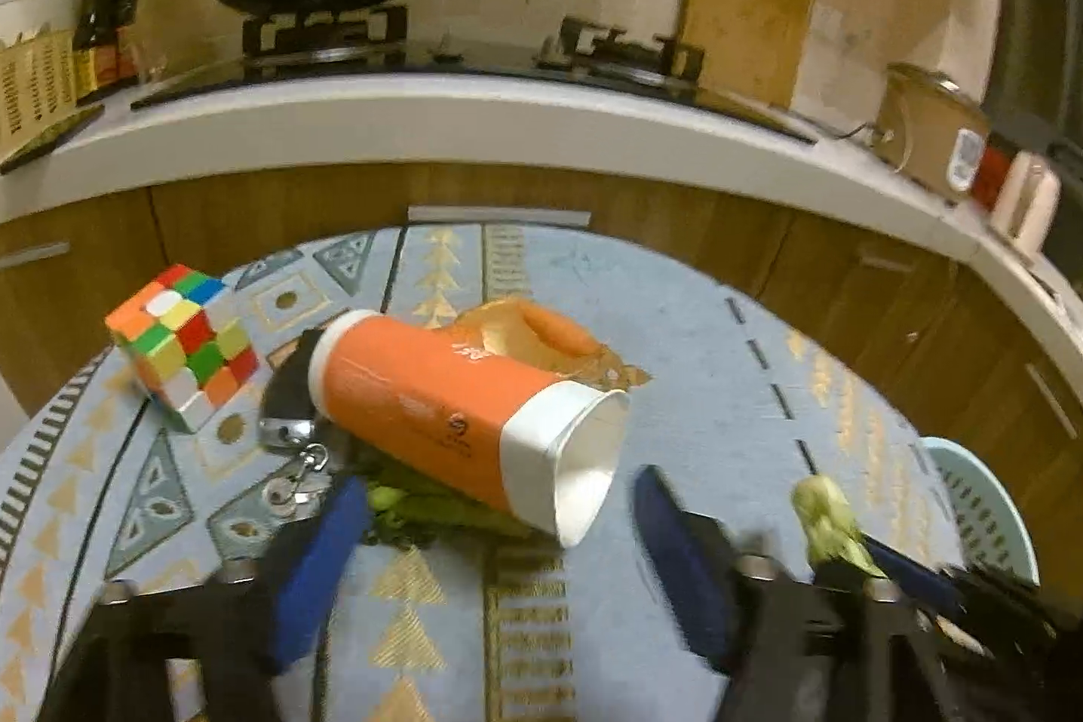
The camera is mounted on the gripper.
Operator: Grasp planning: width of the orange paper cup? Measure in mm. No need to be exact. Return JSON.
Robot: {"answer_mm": 47}
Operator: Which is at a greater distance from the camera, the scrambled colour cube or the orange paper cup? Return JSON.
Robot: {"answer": "scrambled colour cube"}
